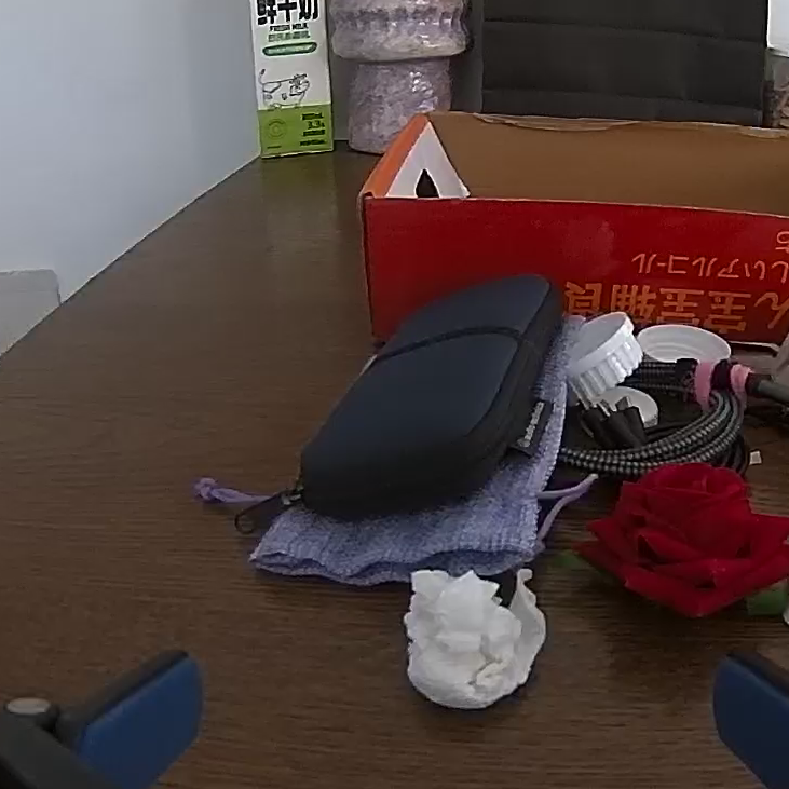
Input: How about the crumpled white tissue, does it exceed 6.7 cm across? Answer yes or no.
Output: no
Input: Please report the distance between the lens and the crumpled white tissue. In centimeters, please. Digits only.
Output: 19.8
